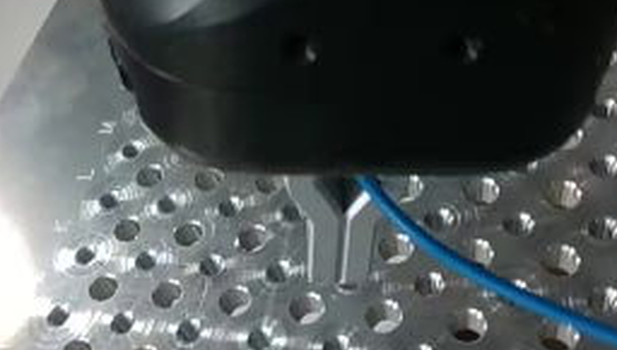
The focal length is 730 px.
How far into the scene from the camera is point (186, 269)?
20.2cm

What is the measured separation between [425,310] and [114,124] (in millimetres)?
124

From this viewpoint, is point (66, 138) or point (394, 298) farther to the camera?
point (66, 138)

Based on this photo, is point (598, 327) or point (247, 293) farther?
point (247, 293)

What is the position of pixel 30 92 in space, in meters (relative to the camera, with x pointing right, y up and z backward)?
(-0.100, 0.029, -0.262)

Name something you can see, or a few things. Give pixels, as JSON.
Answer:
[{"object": "cable", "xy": [545, 312]}]

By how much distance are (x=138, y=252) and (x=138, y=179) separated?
2.7cm

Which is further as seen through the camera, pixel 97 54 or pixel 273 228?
pixel 97 54

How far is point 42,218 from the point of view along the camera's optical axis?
0.733 ft

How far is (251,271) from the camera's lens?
19.7 cm

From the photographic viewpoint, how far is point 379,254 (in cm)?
19.2

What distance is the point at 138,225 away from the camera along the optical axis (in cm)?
21.5

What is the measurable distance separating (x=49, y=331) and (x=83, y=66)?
10.8cm

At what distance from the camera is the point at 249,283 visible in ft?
0.640

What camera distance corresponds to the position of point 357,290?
0.187 metres

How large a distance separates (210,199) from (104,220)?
33 millimetres

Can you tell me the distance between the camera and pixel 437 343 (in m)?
0.174

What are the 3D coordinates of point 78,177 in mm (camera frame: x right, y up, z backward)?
(-73, -1, -232)
